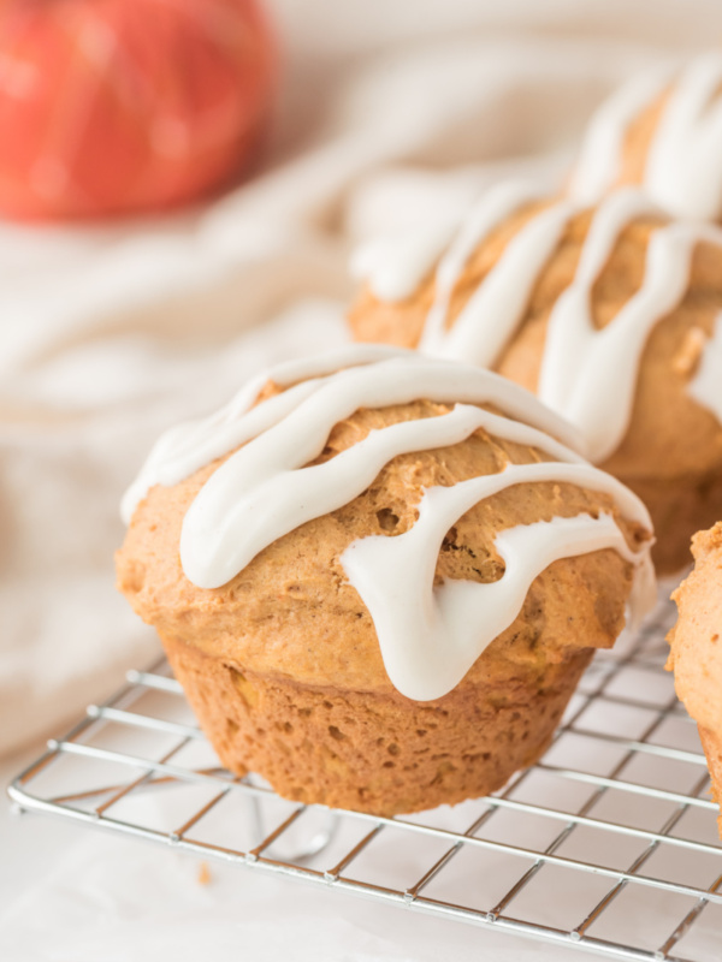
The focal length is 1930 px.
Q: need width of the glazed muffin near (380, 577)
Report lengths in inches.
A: Approximately 3.1 in.
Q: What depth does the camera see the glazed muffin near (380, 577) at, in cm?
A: Approximately 27.0 cm.
